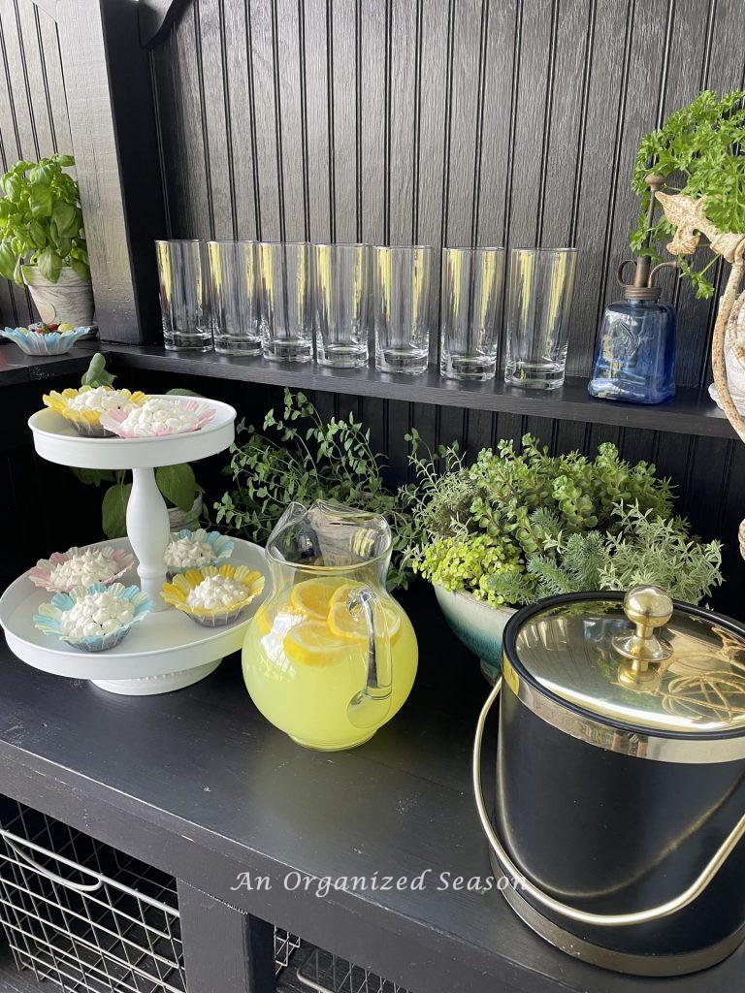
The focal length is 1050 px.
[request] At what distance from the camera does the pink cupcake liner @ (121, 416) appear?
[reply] ~104.5 cm
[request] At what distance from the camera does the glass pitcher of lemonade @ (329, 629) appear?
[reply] ~95.9 cm
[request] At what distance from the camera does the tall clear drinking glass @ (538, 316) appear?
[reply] ~108.2 cm
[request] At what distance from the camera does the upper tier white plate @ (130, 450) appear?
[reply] ~101.0 cm
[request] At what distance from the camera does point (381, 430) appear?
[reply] ~132.0 cm
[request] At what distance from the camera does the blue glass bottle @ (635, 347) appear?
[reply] ~102.2 cm
